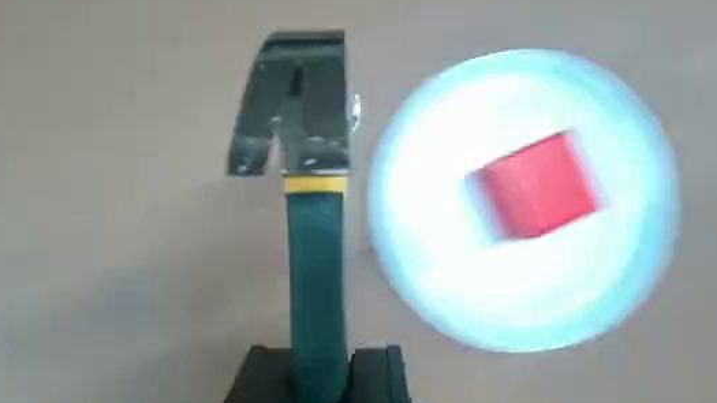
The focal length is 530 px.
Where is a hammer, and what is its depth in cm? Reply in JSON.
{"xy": [316, 256], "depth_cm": 11.6}
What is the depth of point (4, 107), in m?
0.316
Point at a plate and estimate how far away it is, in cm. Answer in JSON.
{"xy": [428, 272], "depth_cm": 32.3}
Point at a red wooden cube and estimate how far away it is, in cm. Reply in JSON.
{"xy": [538, 183], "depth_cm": 29.4}
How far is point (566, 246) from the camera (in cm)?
33.7
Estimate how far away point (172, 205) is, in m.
0.321
